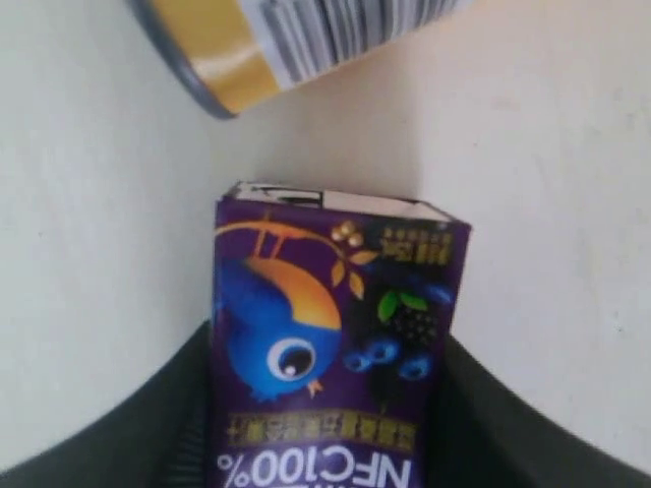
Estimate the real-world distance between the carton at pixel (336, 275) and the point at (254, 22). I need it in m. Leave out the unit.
0.044
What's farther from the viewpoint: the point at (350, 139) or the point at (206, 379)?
point at (350, 139)
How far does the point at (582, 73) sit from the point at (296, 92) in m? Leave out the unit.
0.070
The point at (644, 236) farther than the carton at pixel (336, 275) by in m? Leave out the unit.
0.040
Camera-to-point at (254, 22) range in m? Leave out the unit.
0.078
